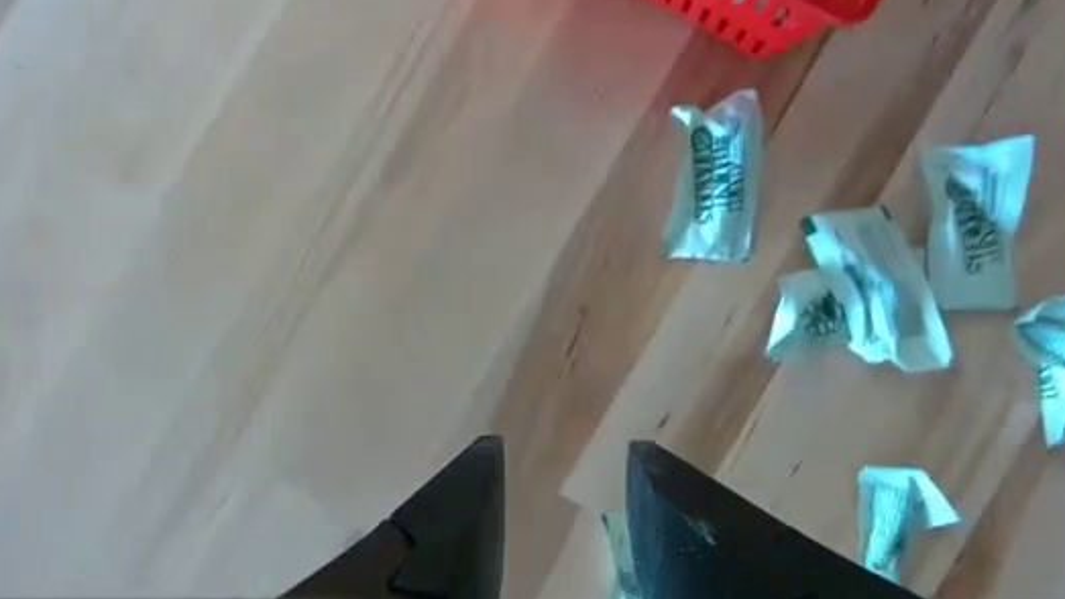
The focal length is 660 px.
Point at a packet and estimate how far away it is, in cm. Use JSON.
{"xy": [715, 208], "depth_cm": 23.3}
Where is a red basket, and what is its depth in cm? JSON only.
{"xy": [764, 19], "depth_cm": 20.8}
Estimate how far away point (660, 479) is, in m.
0.097
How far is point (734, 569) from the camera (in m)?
0.073
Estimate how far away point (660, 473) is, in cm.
9.9
